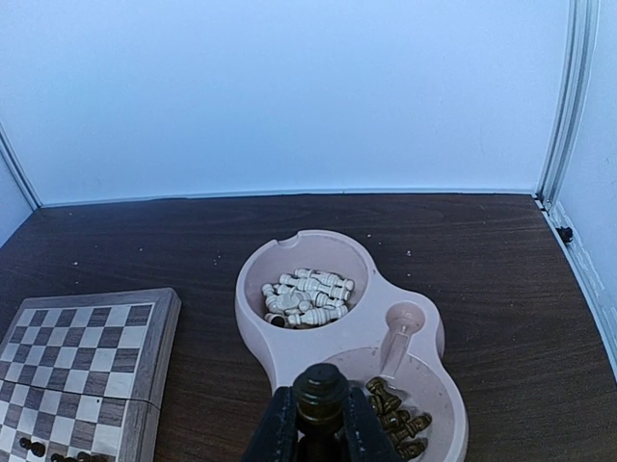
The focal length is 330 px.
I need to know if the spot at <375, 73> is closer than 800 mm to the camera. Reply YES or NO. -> YES
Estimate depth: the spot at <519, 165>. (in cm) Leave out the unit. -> 45.7
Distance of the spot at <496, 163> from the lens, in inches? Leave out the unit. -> 18.3
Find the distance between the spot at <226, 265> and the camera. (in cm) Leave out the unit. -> 41.2
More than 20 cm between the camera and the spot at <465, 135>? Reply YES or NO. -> YES
